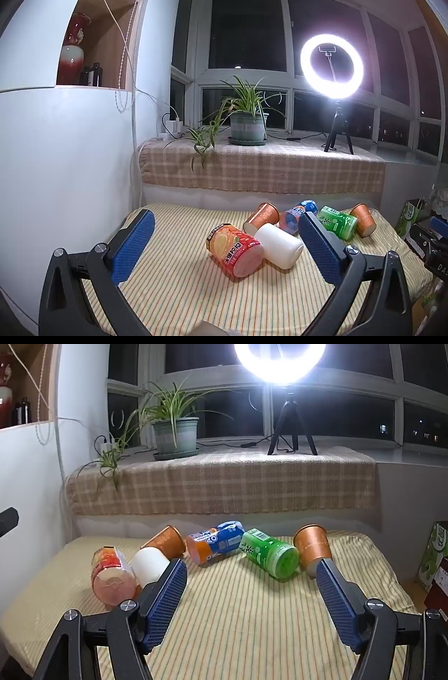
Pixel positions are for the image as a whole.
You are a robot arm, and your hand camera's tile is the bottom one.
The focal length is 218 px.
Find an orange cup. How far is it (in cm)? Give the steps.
Position in the image: (312, 547)
Endpoints: (298, 555), (329, 546)
Apparent size = √((329 − 298)² + (555 − 546)²) = 32 px
True size ≈ 5.8 cm
Distance = focal length × true size / apparent size = 218 × 5.8 / 32 = 39.5 cm
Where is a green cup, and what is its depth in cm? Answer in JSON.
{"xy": [270, 557], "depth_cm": 36.9}
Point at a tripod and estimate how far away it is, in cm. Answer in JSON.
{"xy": [292, 410], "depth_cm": 53.6}
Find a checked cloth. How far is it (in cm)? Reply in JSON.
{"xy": [220, 485], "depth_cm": 51.3}
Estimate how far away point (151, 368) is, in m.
1.026
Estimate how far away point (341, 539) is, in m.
0.478
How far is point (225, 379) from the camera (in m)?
1.084
